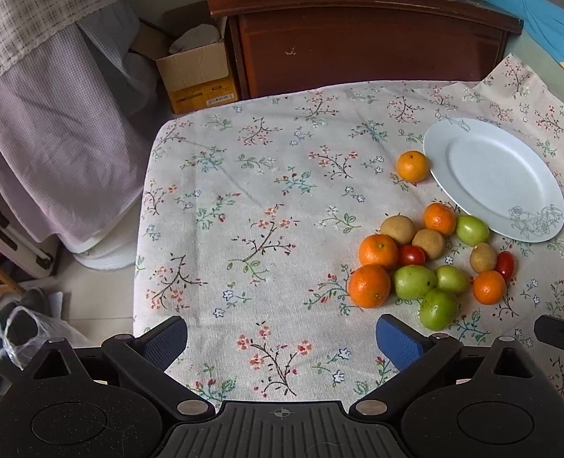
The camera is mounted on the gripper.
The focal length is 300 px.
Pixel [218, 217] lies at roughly 11.4 inches from the camera.
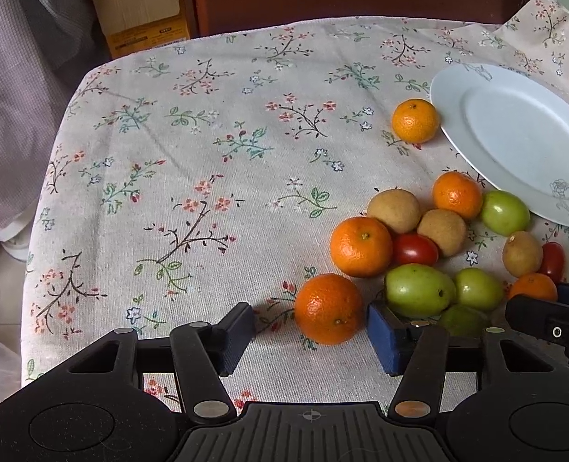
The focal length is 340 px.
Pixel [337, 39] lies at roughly 12.0 inches from the camera.
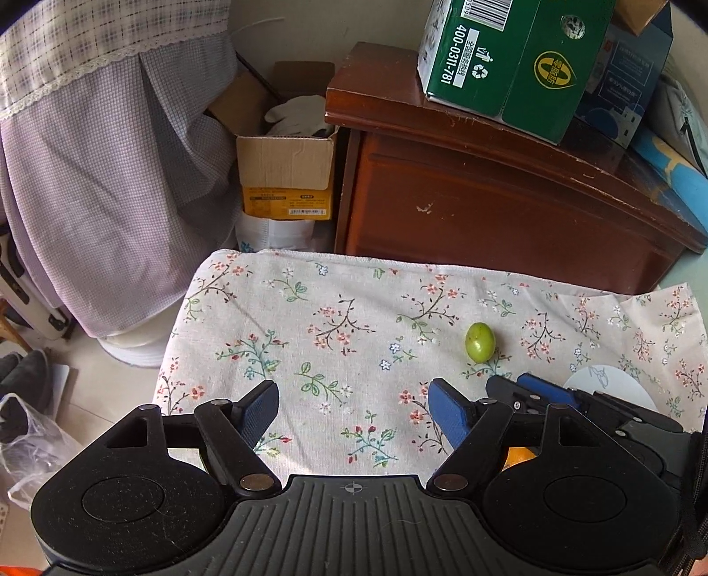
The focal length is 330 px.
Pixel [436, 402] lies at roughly 5.3 inches from the camera.
